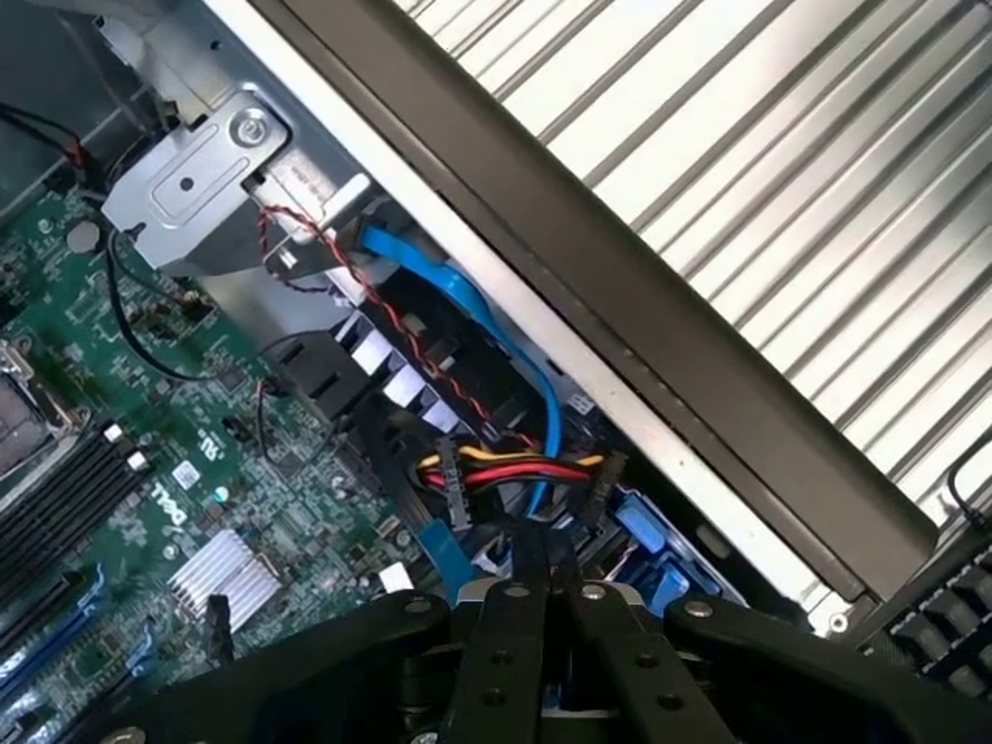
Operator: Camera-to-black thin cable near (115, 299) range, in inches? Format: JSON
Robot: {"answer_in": 13.0}
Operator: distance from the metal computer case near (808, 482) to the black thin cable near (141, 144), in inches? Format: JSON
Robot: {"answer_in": 15.3}
